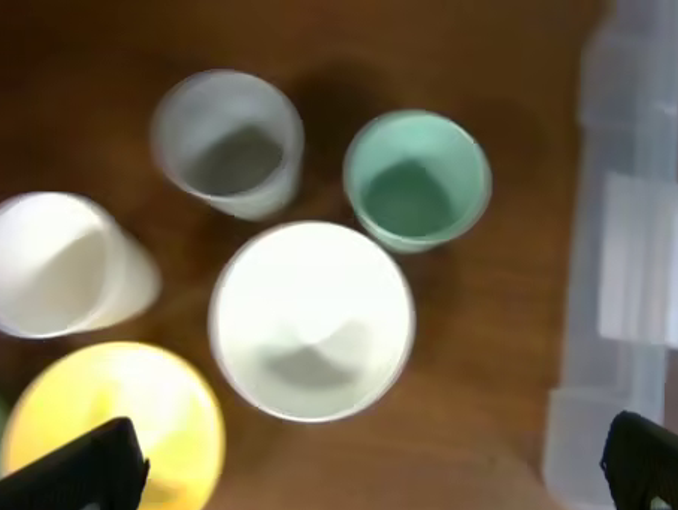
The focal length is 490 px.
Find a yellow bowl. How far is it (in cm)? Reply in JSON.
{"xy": [120, 379], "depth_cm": 31.8}
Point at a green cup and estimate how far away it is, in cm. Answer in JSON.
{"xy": [415, 162], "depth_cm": 33.2}
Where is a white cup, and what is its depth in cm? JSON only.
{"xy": [226, 121], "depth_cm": 31.7}
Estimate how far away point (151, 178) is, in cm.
35.2
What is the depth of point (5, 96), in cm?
35.7
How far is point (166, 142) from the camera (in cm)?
27.5
